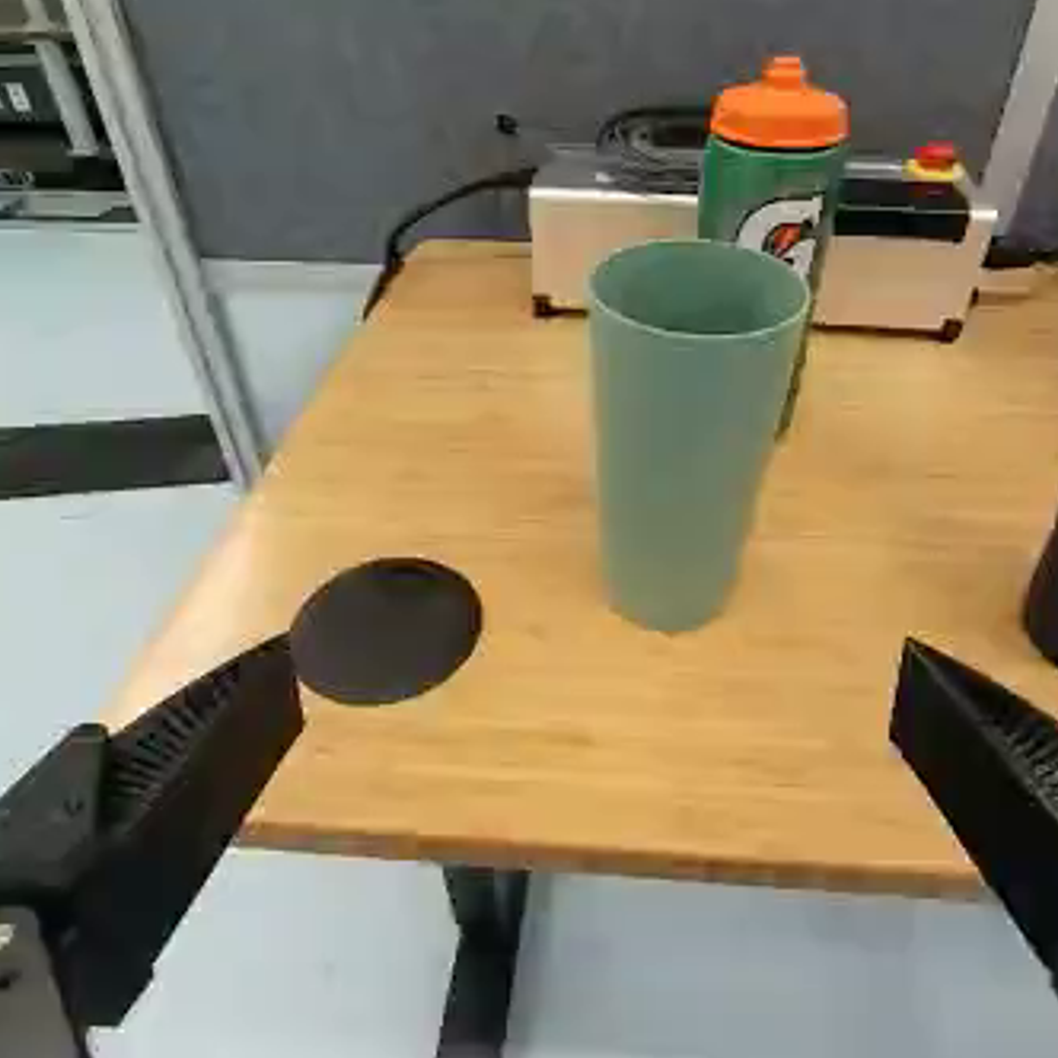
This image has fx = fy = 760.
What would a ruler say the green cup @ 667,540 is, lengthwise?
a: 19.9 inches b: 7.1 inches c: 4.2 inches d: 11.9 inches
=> b
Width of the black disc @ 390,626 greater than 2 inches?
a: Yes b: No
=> a
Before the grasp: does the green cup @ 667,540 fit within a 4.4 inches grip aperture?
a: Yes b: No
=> a
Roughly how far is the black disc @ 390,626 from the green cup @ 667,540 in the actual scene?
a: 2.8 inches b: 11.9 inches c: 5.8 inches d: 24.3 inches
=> c
